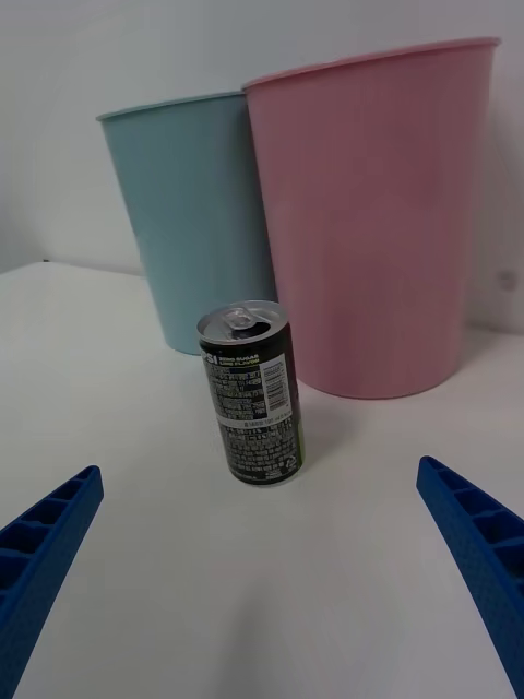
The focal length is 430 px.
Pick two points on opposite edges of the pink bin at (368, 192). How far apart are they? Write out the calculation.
Actual size: about 22.0 cm
Opposite edges: (370, 56), (423, 390)
Size in the image = sqrt((423 - 370)^2 + (390 - 56)^2) = 338 px
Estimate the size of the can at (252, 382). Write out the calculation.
Actual size: about 11.1 cm
Opposite edges: (239, 303), (269, 484)
Size in the image = sqrt((269 - 239)^2 + (484 - 303)^2) = 183 px
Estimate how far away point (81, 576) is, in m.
0.226
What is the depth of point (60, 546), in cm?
10.9
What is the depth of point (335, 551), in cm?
21.9
